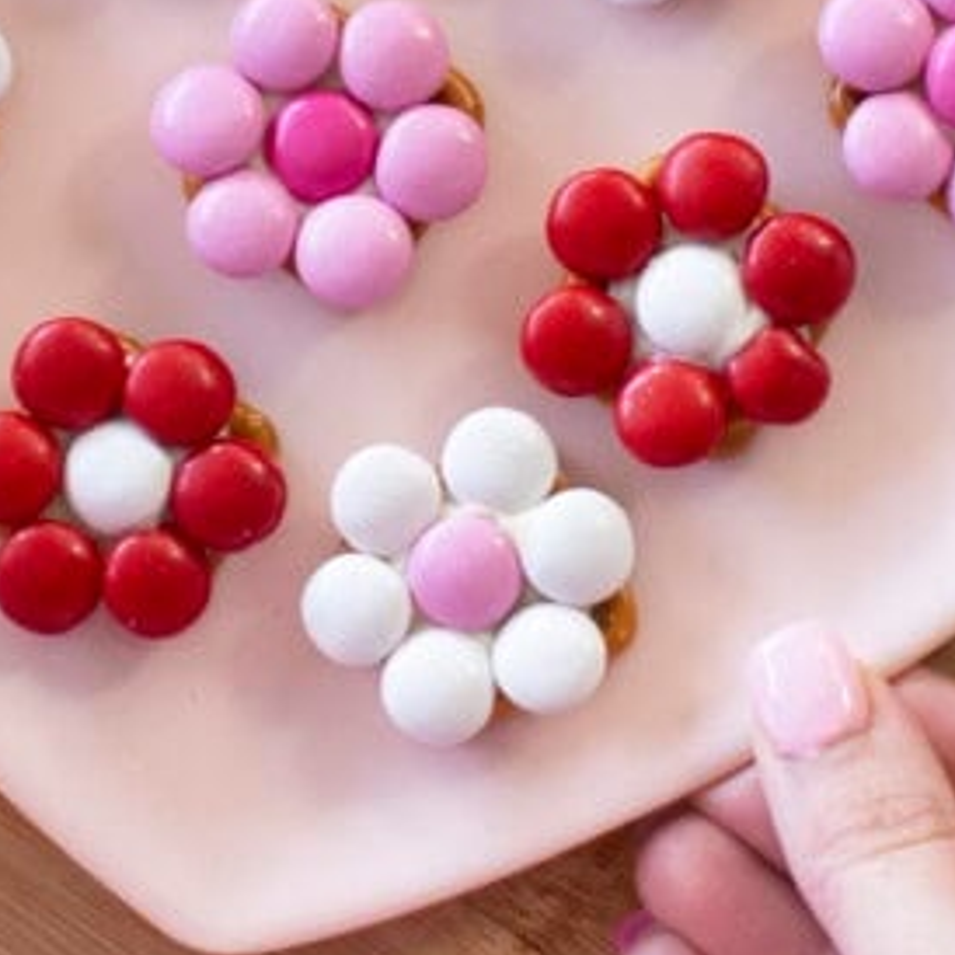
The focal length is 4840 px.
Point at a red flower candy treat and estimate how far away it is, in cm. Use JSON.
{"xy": [688, 301], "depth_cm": 56.3}
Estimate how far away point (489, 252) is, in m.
0.578
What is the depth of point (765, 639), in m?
0.567
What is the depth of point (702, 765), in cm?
56.6
